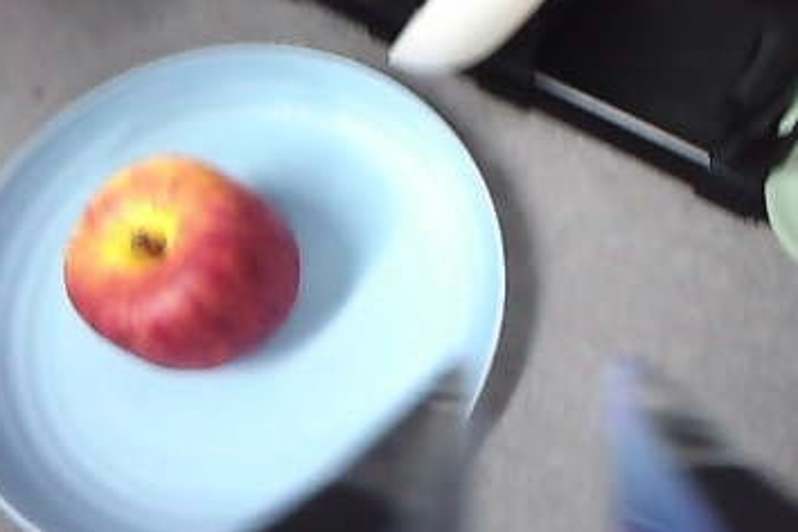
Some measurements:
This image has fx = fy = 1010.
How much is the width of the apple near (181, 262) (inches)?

Around 2.9 in.

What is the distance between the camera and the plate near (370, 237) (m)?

Around 0.393 m.

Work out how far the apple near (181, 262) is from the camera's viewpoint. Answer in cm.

Around 32.2 cm.

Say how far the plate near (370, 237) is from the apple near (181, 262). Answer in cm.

Around 8.6 cm.

